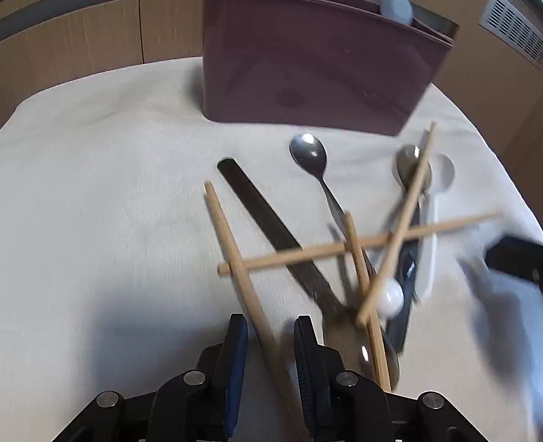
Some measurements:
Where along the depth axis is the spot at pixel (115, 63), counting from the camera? 26.5 cm.
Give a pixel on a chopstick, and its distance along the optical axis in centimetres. (237, 258), 14.2 cm
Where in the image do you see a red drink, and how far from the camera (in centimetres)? I'd need a view that shows the red drink, and this one doesn't.
